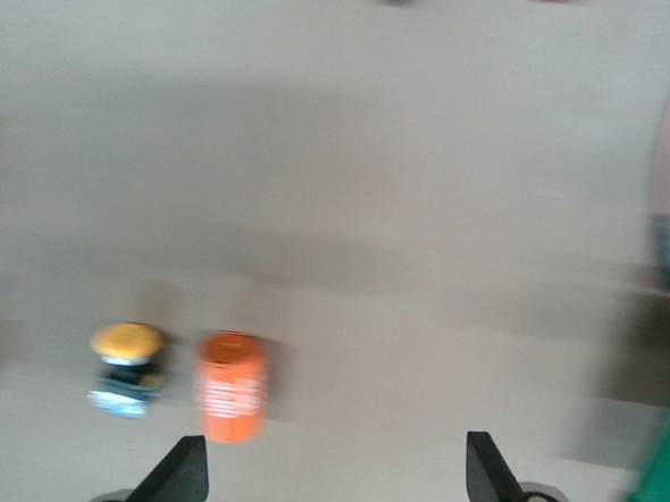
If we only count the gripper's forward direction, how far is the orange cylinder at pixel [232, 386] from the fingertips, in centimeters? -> ~16.5 cm
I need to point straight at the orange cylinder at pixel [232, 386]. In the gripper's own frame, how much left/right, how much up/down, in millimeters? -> 92 mm left, 35 mm down
